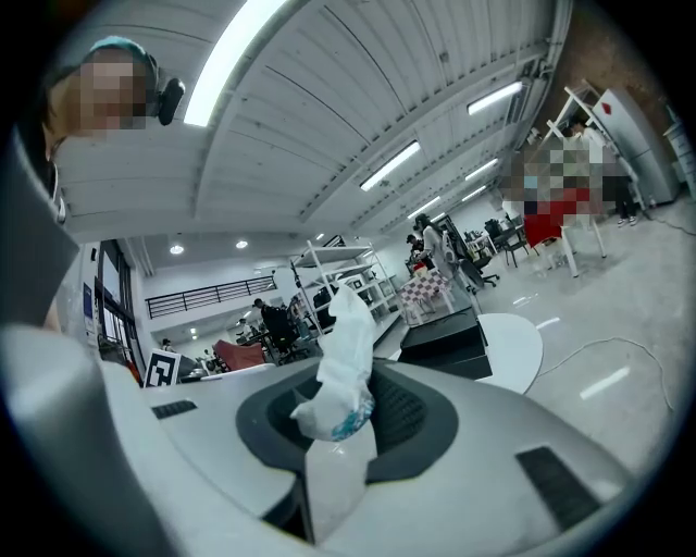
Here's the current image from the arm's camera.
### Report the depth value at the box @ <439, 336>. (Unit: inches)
17.3 inches

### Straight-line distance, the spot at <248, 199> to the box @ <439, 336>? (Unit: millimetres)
3005 millimetres

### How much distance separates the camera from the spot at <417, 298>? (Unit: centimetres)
232.4 centimetres

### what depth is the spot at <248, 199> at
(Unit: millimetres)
2322 millimetres

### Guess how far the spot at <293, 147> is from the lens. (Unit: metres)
1.827 metres

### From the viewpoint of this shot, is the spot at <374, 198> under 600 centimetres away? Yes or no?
Yes

